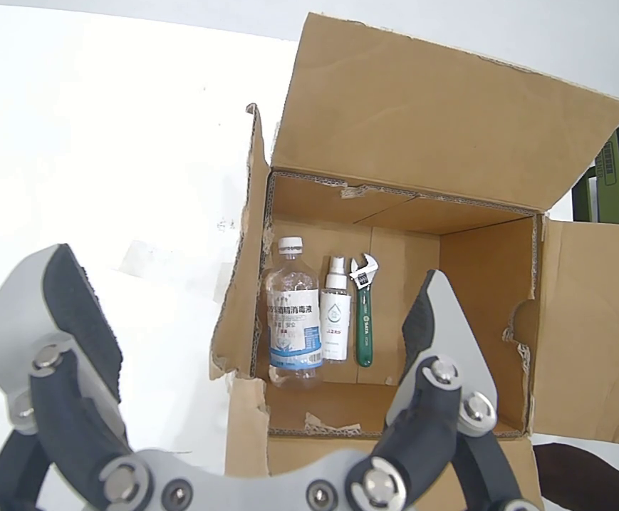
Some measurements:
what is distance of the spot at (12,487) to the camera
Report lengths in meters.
0.060m
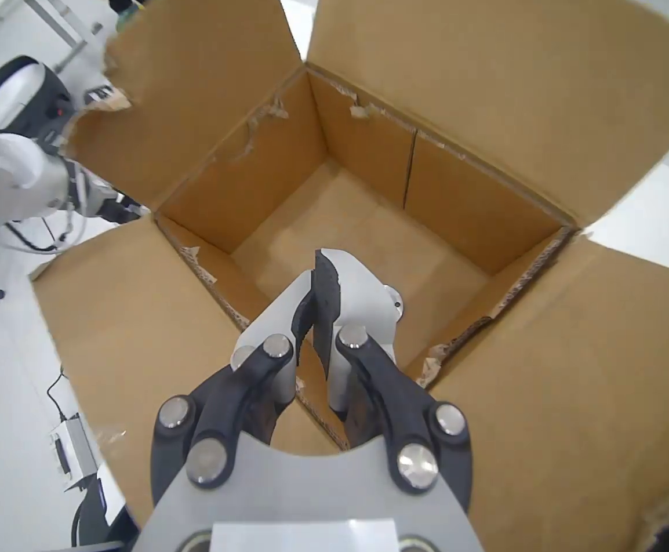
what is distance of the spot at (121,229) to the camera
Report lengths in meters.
0.255m
